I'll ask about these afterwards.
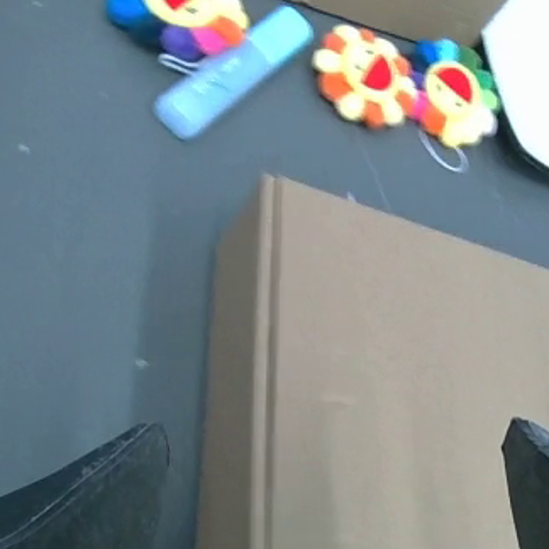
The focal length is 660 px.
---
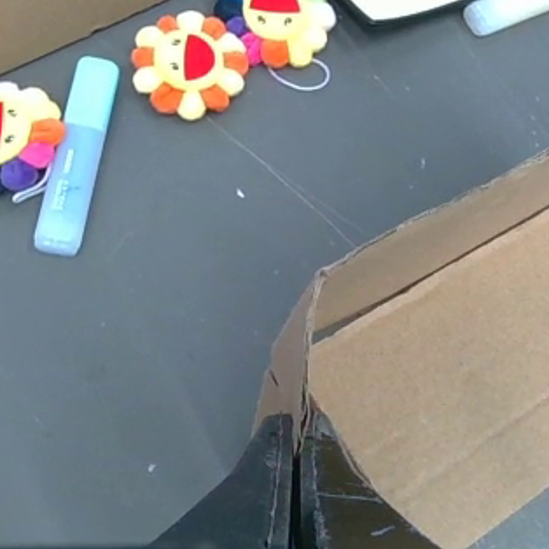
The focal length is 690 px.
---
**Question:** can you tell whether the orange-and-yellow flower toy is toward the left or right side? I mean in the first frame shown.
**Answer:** right

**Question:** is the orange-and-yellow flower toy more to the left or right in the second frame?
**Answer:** left

